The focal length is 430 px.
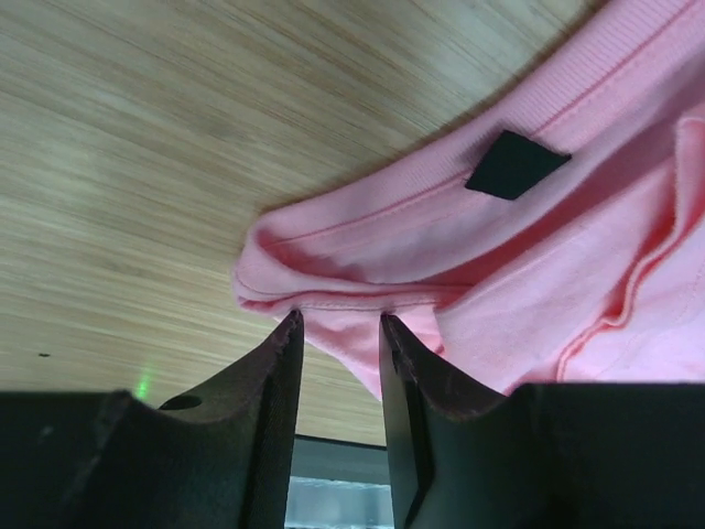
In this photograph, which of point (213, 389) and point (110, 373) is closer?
point (213, 389)

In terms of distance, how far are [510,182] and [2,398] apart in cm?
10.0

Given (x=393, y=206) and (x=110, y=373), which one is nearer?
(x=393, y=206)

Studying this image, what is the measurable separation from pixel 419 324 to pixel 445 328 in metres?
0.018

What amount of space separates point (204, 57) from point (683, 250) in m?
0.115

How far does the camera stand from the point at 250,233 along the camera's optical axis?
12.1 centimetres

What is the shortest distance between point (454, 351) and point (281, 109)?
93mm

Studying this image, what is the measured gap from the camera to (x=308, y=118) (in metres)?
0.094

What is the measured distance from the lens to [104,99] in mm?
89

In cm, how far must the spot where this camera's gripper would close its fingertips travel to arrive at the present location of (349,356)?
2.6

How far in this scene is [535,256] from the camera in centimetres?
11.4

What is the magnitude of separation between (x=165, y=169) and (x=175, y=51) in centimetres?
3.2

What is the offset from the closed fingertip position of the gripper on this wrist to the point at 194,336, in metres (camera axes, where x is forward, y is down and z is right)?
(0.029, 0.011, -0.062)

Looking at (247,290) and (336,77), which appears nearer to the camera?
(336,77)

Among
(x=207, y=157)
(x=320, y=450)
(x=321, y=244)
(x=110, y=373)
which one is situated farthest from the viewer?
(x=320, y=450)

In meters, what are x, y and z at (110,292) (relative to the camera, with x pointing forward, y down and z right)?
(0.150, 0.009, -0.085)

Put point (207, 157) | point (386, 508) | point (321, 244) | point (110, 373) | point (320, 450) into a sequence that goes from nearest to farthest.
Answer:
point (207, 157), point (321, 244), point (110, 373), point (320, 450), point (386, 508)

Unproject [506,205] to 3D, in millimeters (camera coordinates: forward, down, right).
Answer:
(110, -16, 39)

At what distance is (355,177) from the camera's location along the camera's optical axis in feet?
0.357

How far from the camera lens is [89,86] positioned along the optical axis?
0.087 metres

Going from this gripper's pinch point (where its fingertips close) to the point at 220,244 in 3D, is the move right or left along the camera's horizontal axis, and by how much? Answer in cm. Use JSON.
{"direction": "left", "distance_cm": 3.6}

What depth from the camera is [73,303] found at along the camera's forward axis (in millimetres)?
156

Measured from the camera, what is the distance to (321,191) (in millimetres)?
112

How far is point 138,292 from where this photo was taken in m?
0.150

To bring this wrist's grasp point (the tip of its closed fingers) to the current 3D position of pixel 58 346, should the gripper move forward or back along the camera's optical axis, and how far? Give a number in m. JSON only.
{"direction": "forward", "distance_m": 0.035}

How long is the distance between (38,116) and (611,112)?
123mm

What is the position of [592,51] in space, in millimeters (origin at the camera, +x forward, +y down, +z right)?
(81, -41, 45)
